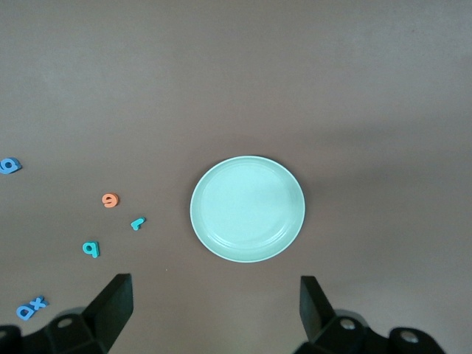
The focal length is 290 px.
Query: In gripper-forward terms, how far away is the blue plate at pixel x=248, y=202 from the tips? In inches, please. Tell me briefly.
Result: Looks like 13.6 in.
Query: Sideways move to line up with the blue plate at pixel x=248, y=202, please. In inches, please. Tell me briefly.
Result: Best guess: 1.3 in right.
